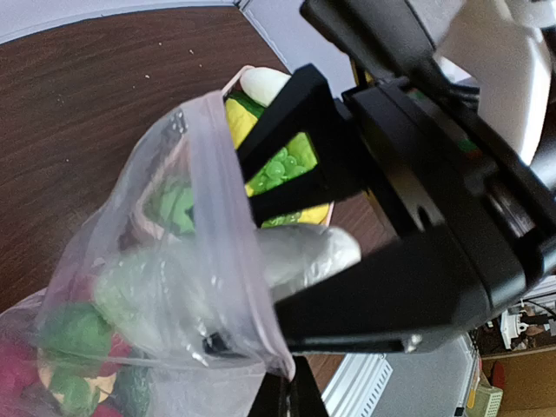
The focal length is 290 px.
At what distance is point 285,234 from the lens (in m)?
0.105

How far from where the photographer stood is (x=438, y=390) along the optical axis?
1.895 feet

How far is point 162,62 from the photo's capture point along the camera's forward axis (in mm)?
394

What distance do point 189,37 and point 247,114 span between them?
0.883 ft

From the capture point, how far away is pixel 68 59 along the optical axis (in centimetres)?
29.5

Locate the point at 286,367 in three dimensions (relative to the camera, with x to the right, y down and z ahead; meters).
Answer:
(0.000, 0.042, 0.075)

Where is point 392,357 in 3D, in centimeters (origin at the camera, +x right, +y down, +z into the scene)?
(21.1, 27.5, 50.5)

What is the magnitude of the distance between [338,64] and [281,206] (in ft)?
1.845

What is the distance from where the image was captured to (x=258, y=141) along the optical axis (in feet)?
0.337

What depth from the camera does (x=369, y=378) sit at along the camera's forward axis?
1.482 ft

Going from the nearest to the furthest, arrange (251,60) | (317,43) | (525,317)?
(251,60)
(317,43)
(525,317)

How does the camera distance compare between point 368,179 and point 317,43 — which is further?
point 317,43

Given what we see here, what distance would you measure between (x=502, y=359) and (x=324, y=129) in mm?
3030

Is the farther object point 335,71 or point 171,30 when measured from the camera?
point 335,71

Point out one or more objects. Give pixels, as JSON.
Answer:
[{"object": "zipper", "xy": [234, 226]}]

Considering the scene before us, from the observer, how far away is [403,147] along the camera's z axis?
66 mm

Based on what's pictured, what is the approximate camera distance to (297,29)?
57.5 centimetres

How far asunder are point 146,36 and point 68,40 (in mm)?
135
